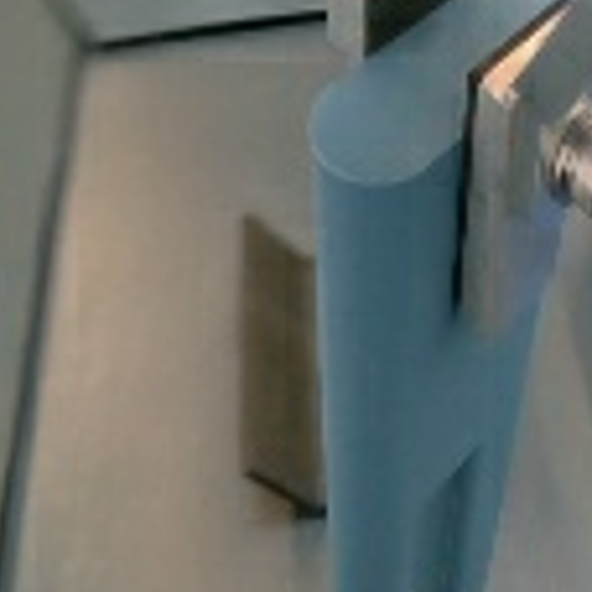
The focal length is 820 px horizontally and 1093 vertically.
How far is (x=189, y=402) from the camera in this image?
42.0cm

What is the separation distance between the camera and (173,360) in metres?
0.436

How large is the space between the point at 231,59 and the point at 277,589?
0.296m

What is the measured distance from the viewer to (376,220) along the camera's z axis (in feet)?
0.396

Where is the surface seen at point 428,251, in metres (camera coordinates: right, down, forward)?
(0.021, -0.005, 0.127)

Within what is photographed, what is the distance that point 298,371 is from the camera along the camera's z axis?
402 millimetres

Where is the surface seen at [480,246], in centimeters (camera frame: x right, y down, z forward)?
(2.9, -0.6, 12.6)

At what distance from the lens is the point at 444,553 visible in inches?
8.34

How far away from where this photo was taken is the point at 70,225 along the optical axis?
1.637ft

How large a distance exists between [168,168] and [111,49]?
10.8 cm

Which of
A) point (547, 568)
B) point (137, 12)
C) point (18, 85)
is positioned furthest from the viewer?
point (137, 12)

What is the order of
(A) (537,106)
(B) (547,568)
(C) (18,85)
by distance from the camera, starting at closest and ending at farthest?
(A) (537,106) < (B) (547,568) < (C) (18,85)

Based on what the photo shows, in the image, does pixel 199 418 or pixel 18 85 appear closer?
pixel 199 418

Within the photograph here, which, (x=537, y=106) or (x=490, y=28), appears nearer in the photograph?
(x=537, y=106)

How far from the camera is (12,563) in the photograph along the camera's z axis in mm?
387

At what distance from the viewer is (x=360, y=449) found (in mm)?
153

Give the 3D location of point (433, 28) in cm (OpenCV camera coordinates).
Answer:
(2.2, -3.2, 13.3)

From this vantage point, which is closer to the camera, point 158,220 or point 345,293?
point 345,293

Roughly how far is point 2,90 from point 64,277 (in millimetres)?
104

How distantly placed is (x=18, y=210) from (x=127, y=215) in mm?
59

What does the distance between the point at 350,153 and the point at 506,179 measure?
0.023m

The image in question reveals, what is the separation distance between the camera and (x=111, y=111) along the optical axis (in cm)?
54.8

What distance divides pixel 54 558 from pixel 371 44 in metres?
0.309
